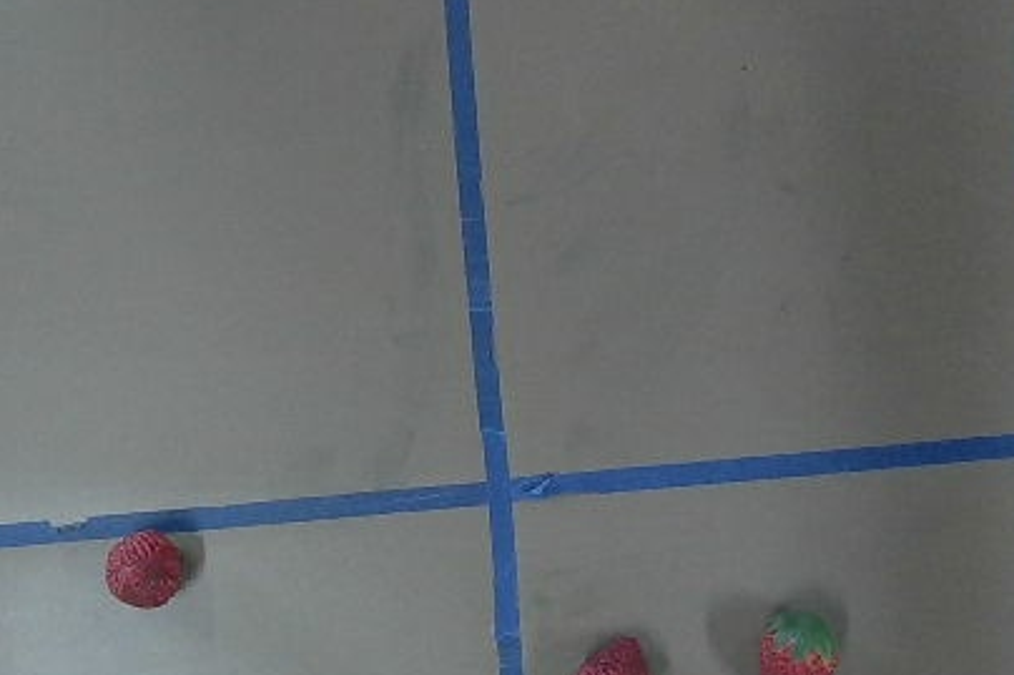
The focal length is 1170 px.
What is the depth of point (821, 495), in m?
0.488
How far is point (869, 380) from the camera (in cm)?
48.4
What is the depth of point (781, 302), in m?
0.481
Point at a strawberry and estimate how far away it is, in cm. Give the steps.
Pixel: (796, 643)
Edge pixels: (761, 652), (837, 652)
Size in the image = 837 - 761 = 76 px
Actual size ≈ 2.9 cm
Distance from the camera = focal length · actual size / size in the image = 1170 · 2.9 / 76 = 44.6 cm
